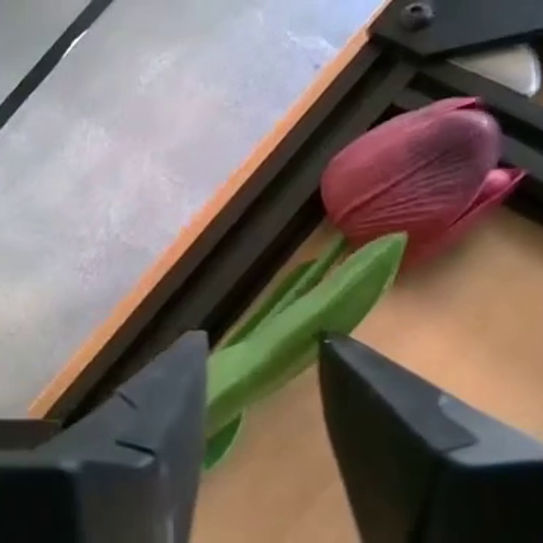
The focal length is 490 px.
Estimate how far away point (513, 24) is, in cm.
14.6
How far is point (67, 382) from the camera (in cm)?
15.1
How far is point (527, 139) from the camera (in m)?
0.141
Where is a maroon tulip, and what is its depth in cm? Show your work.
Location: (414, 181)
Opposite edges: (342, 233), (498, 126)
Apparent size = √((498 - 342)² + (233 - 126)²) = 189 px
Real size ≈ 5.0 cm
Distance from the camera = focal length · real size / apparent size = 490 · 5.0 / 189 = 13.0 cm
